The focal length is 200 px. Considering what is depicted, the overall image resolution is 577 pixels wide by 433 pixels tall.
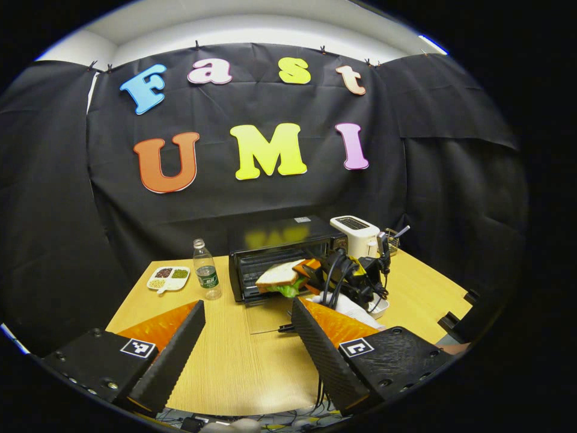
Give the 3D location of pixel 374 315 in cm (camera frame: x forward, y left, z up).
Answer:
(37.9, -22.4, -26.5)

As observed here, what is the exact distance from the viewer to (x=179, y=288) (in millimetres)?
505

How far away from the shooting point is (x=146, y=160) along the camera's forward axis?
65.0 centimetres

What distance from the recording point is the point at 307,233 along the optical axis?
539 millimetres

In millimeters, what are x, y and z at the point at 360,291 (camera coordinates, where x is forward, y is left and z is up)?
(311, -138, -151)

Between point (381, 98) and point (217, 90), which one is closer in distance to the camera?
point (217, 90)

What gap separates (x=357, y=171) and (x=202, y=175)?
790 millimetres

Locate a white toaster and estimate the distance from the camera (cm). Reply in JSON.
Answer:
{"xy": [355, 235], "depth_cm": 59.6}

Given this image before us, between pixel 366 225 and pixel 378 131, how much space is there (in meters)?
0.699

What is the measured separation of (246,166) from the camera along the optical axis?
0.815m

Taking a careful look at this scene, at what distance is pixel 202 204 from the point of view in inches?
30.36

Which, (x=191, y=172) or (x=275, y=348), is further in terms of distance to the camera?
(x=191, y=172)

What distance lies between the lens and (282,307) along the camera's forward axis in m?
0.477

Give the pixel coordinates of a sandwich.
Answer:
(279, 276)

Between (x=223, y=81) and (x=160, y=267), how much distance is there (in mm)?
1037

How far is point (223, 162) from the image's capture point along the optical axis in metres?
0.778

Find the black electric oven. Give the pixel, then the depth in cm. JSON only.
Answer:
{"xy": [283, 241], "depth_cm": 48.8}

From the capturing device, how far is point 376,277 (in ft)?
1.192

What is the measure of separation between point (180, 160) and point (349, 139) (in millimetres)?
854

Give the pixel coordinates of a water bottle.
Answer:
[207, 270]
